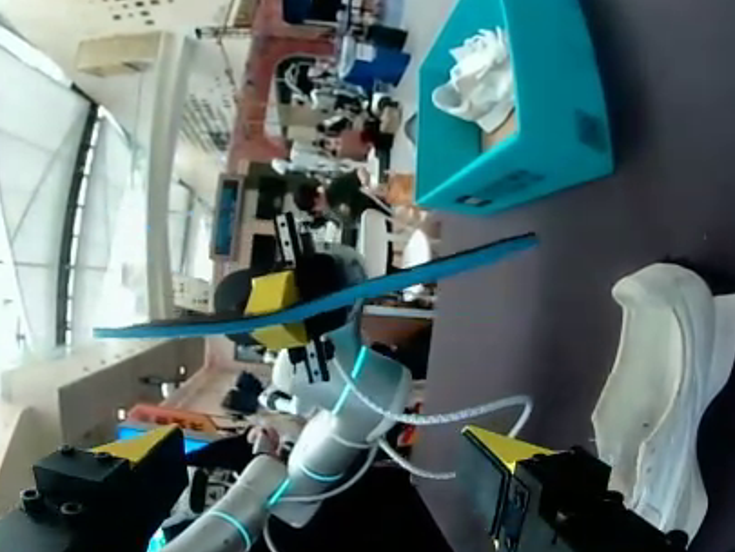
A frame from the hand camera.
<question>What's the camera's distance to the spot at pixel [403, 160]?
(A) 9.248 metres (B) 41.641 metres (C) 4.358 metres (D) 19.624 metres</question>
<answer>C</answer>
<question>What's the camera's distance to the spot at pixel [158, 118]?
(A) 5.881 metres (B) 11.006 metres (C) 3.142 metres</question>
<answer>A</answer>
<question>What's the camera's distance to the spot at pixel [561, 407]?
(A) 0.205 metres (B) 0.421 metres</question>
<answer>B</answer>
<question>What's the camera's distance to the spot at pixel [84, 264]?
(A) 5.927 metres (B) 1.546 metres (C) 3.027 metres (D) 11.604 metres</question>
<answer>A</answer>
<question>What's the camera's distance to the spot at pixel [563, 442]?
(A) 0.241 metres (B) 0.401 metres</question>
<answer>B</answer>
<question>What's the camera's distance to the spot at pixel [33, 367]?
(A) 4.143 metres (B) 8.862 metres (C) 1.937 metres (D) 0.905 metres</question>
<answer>A</answer>
